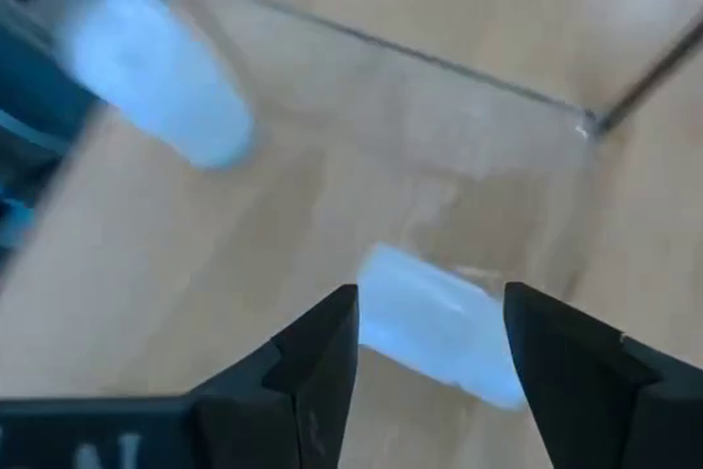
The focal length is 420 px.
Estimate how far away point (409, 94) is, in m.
0.176
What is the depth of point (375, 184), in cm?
16.9
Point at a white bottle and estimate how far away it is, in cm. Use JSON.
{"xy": [130, 52], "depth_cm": 11.5}
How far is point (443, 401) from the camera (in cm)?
15.3
